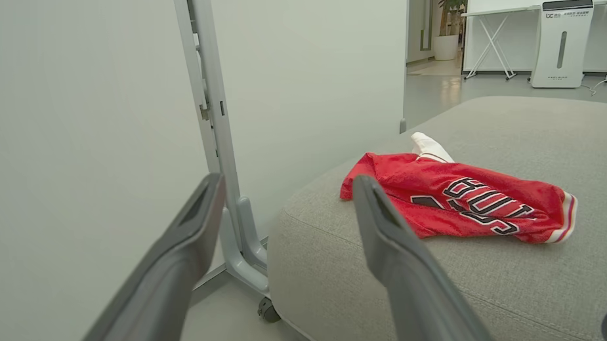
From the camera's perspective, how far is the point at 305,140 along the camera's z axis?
3.167ft

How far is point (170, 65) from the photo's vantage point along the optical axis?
62.2 cm

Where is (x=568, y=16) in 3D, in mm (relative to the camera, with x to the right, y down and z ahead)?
(1866, -1089, 2301)

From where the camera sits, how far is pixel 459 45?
4.250 meters

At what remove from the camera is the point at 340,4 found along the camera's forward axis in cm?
95.7

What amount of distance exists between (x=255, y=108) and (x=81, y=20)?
0.404 meters

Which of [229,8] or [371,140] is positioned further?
[371,140]

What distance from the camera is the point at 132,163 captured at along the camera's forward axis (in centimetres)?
59.9

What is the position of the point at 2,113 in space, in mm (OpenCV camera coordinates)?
(-450, -85, 434)

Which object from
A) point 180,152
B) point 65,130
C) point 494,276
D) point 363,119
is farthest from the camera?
point 363,119

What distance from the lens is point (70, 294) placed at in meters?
0.552

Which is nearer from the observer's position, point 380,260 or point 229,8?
point 380,260

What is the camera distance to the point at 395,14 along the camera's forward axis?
3.937ft

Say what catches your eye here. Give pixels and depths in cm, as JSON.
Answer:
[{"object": "jersey", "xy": [464, 202], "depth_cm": 41.9}, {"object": "seat", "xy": [516, 281], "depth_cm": 36.1}]

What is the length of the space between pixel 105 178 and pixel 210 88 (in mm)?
286

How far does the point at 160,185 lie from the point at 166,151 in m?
0.071

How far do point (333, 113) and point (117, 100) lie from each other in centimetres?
65.1

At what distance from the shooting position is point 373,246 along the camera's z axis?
91mm
